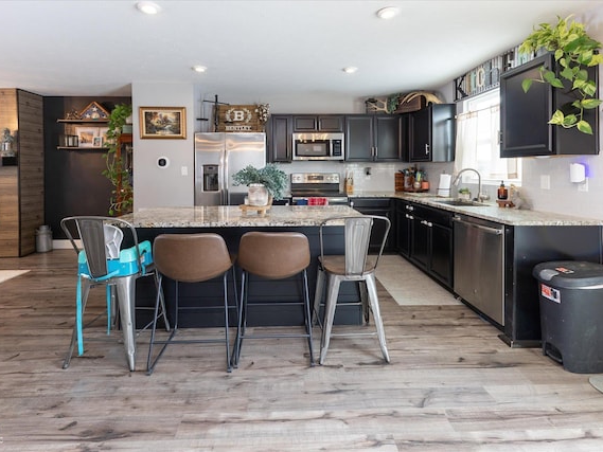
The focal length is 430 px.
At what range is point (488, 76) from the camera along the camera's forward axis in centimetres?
469

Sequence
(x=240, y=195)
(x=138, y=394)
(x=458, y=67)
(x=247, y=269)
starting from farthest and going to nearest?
(x=240, y=195) → (x=458, y=67) → (x=247, y=269) → (x=138, y=394)

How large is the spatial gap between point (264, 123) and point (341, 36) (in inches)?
109

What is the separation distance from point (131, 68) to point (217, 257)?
3.40 m

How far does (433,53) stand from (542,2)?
1350 mm

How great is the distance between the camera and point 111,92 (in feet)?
20.9

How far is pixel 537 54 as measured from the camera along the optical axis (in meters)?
3.78

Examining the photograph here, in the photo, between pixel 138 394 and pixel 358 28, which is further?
pixel 358 28

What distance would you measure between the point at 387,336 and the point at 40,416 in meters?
2.23

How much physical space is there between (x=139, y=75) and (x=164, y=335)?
357cm

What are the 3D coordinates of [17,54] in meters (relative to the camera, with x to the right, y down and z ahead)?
(-2.93, -1.77, 4.40)

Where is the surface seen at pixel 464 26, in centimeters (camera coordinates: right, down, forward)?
(135, -165, 362)

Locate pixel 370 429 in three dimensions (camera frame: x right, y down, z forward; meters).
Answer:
(0.32, 0.95, 2.03)

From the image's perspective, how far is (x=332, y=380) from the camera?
252cm

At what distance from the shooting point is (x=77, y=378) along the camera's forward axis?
252cm

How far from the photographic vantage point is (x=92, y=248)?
255cm

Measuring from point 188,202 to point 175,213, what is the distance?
2.48m

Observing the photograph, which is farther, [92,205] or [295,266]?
[92,205]

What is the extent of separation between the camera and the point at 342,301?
134 inches

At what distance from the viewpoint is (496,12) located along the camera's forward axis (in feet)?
10.8

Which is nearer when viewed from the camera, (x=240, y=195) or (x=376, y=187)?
(x=240, y=195)

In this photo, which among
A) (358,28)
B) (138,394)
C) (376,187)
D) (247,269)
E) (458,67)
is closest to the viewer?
(138,394)

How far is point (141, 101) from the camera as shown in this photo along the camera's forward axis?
5.69 m
